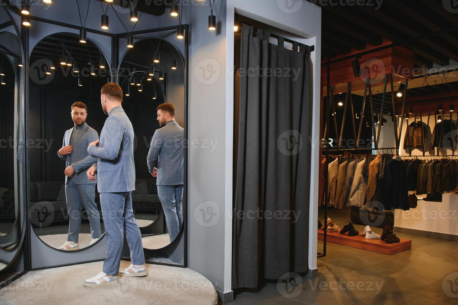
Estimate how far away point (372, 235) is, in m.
5.066
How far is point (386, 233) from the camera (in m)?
5.004
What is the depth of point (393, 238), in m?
4.840
